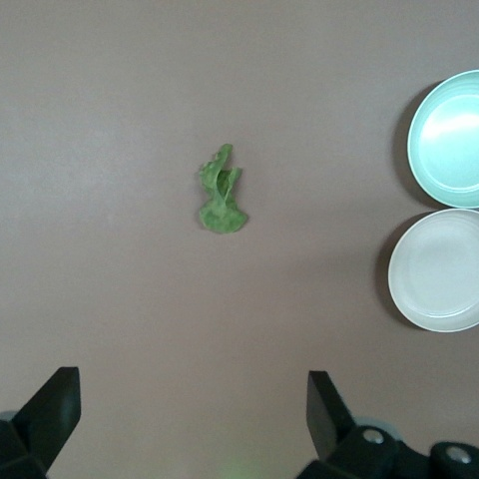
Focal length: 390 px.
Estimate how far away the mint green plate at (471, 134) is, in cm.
56.5
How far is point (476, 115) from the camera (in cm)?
57.6
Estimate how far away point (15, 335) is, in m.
0.638
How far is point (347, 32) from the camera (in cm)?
56.4
